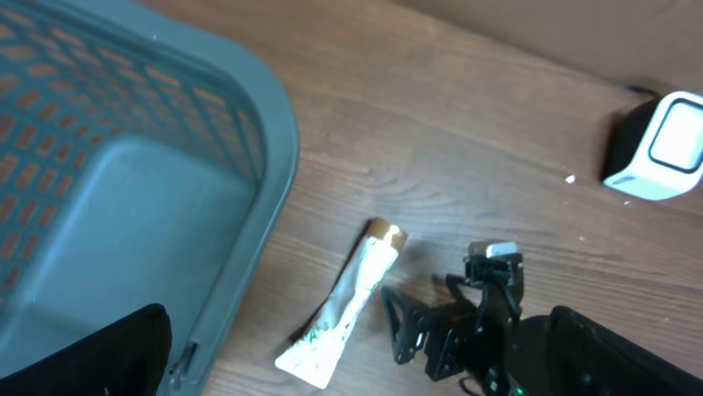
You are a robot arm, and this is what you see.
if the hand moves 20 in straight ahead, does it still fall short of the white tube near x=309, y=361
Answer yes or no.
no
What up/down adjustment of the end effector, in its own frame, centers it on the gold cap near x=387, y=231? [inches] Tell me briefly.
Go 5.9 in down.
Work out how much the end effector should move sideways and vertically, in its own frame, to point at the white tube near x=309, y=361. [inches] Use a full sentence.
It's 2.0 in left and 10.9 in down in the gripper's frame.
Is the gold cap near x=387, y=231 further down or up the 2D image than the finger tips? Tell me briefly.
In the 2D image, the gold cap near x=387, y=231 appears further up.
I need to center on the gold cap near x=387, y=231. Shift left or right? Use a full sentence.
Compared with the jaws, the gold cap near x=387, y=231 is off to the right.
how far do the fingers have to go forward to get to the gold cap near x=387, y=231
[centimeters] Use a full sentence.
Projected onto the approach axis, the distance from the fingertips to the gold cap near x=387, y=231 comes to 29.4 cm.
